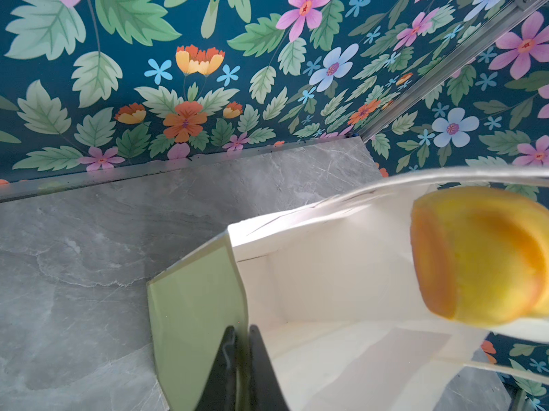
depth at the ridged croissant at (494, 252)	10.3 cm
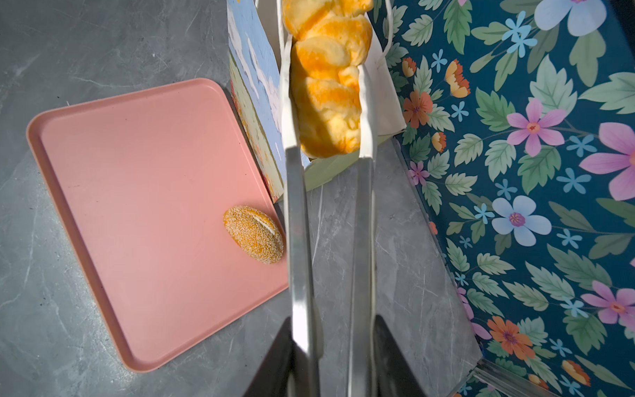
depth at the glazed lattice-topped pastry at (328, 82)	11.5 cm
